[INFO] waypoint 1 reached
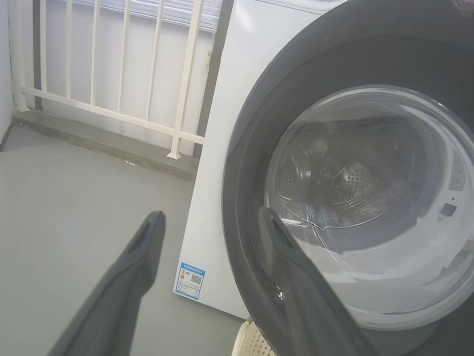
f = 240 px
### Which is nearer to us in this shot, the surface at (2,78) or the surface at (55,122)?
Closer: the surface at (2,78)

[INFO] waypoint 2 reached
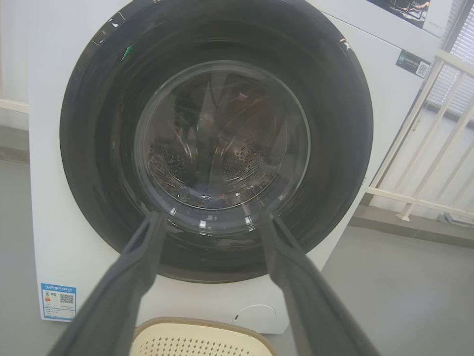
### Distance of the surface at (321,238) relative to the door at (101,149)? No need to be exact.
~398 millimetres

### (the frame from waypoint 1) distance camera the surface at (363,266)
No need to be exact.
The depth is 532 millimetres.

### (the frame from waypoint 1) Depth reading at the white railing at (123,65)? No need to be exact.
1097 millimetres, roughly.

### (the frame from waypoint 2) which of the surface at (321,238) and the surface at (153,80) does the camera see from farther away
It would be the surface at (321,238).

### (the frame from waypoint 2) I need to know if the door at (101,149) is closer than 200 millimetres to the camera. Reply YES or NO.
NO

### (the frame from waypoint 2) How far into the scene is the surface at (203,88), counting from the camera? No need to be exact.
354 millimetres or so.

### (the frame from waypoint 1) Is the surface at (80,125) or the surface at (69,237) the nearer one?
It looks like the surface at (69,237) is nearer.

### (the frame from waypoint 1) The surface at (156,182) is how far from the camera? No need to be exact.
1156 millimetres.

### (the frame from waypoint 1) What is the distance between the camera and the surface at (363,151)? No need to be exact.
Maybe 466 millimetres.

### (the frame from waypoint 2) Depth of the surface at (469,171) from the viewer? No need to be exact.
Depth: 1298 millimetres.

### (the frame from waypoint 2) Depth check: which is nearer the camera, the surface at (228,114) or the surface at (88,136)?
The surface at (88,136) is closer.

